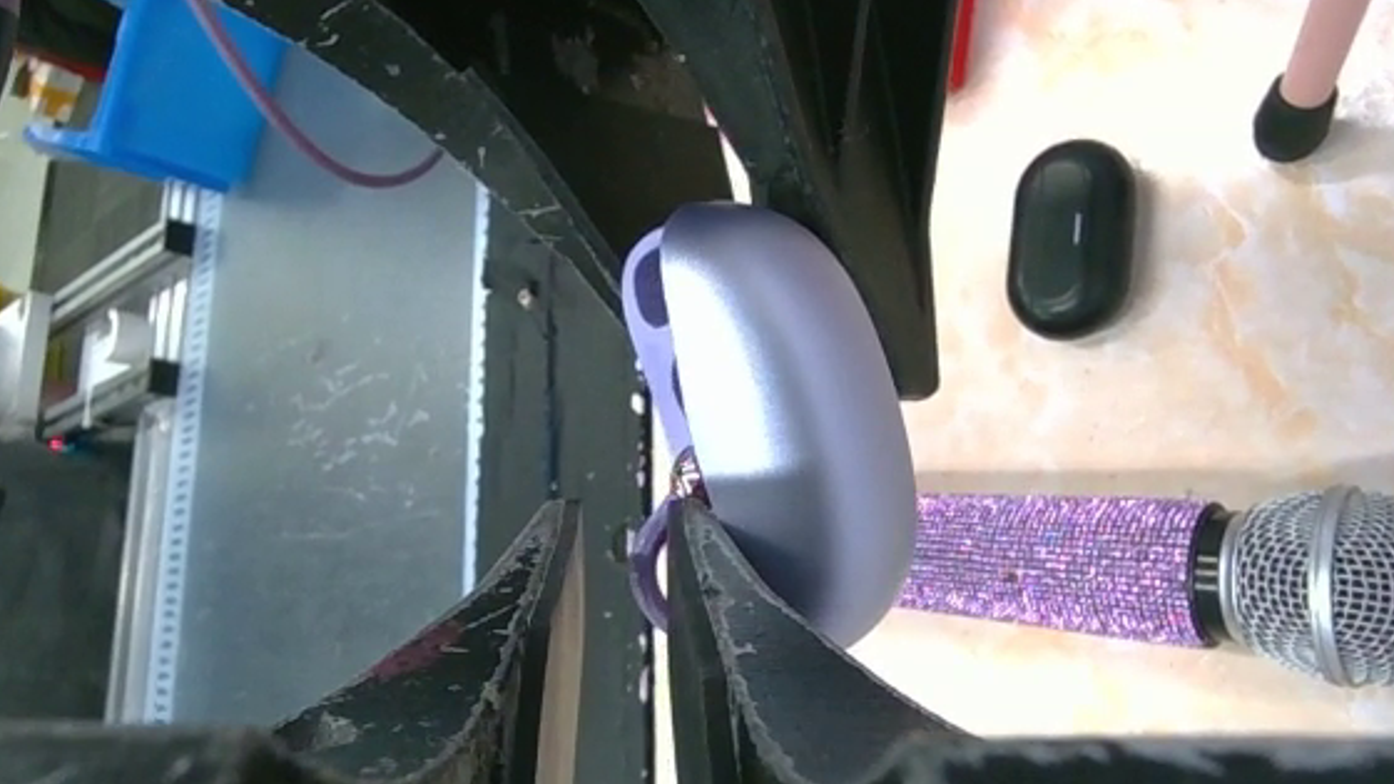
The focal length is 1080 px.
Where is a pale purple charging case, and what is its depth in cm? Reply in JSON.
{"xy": [745, 317], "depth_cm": 13.0}
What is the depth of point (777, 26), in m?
0.15
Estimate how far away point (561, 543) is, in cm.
12.2
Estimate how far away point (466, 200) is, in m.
0.62
